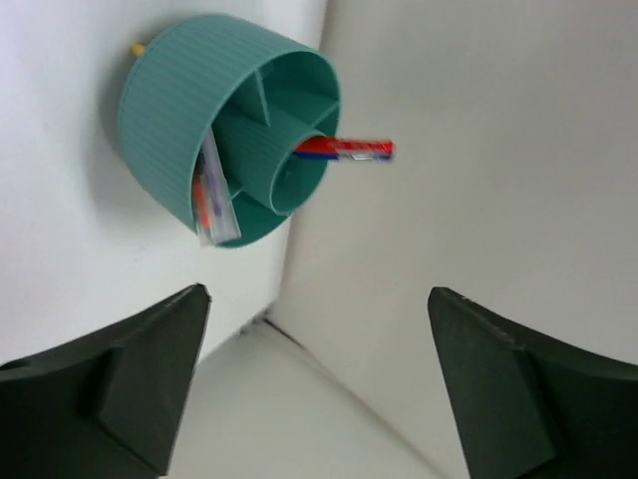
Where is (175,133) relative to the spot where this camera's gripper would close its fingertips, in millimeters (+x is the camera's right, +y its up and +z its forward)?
(-78, 79, 69)

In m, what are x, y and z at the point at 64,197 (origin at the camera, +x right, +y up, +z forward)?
(-0.172, 0.028, 0.266)

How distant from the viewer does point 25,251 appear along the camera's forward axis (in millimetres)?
264

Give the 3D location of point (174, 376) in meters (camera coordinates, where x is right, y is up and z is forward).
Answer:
(-0.042, -0.041, 0.116)

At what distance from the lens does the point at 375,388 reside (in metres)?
0.64

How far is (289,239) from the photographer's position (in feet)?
1.97

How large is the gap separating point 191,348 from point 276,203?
15.9 cm

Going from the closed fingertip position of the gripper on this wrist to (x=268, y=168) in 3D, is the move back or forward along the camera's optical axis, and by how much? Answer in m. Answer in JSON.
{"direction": "forward", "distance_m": 0.094}

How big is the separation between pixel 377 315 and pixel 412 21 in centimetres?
36.8

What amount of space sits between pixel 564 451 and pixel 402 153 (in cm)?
36.7

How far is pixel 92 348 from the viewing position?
0.278ft

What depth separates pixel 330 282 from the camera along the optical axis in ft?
1.93

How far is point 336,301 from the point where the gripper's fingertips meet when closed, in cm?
46.0

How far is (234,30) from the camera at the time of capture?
0.24 m

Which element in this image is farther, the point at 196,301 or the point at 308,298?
the point at 308,298

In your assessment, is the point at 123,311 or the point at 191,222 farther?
the point at 123,311

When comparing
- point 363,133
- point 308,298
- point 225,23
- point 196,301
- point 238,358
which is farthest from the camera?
point 238,358

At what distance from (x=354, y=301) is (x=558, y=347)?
0.49m

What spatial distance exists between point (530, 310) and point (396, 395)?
29.5 centimetres

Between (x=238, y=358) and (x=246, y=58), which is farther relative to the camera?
(x=238, y=358)

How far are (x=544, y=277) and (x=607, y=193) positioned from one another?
9.8 centimetres

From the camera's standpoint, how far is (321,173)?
0.29 metres

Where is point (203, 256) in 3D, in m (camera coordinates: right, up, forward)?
(-0.123, -0.021, 0.434)

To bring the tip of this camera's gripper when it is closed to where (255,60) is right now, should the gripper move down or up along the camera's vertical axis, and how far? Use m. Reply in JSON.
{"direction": "up", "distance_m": 0.118}

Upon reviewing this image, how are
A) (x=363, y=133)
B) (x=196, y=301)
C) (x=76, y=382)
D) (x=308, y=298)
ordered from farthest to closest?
(x=308, y=298) > (x=363, y=133) > (x=196, y=301) > (x=76, y=382)

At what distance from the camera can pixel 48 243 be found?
0.28m

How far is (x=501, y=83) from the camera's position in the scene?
1.036ft
